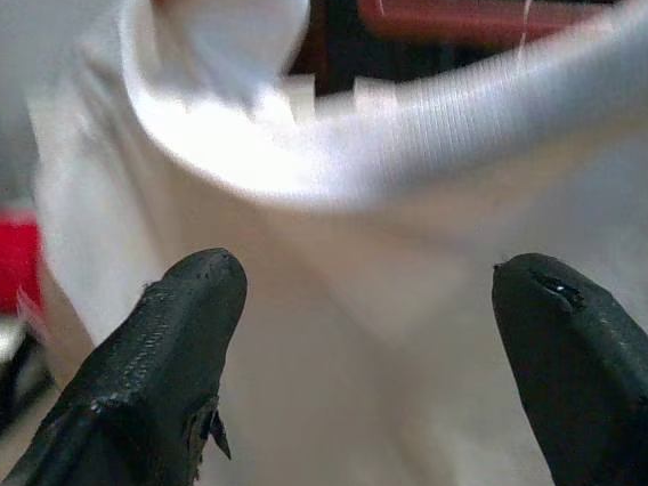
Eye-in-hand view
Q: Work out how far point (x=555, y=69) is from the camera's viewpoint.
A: Approx. 3.4 inches.
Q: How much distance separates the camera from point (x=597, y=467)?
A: Approx. 2.6 inches.
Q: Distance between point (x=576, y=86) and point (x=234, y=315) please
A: Approx. 3.2 inches.
